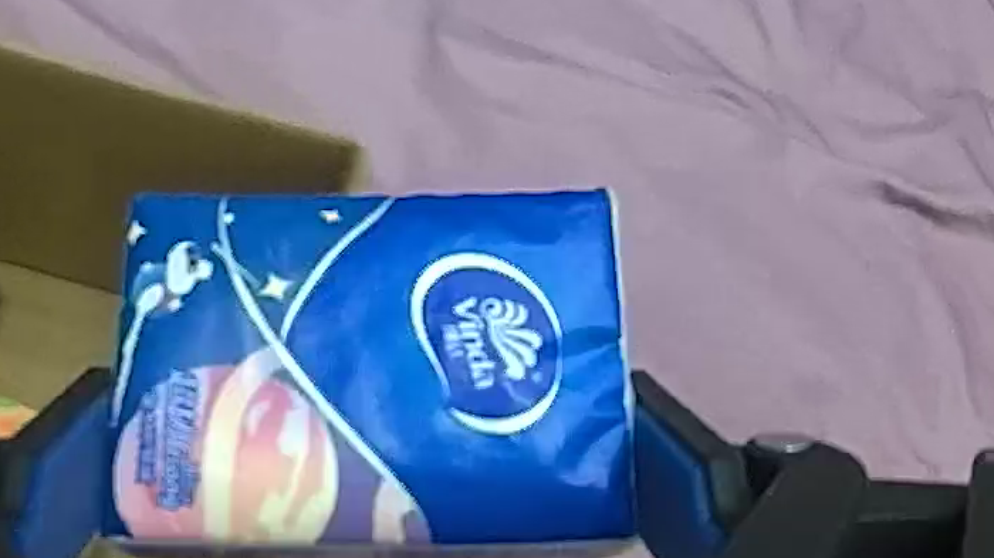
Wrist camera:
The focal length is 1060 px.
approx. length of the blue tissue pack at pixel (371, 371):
6.5 centimetres
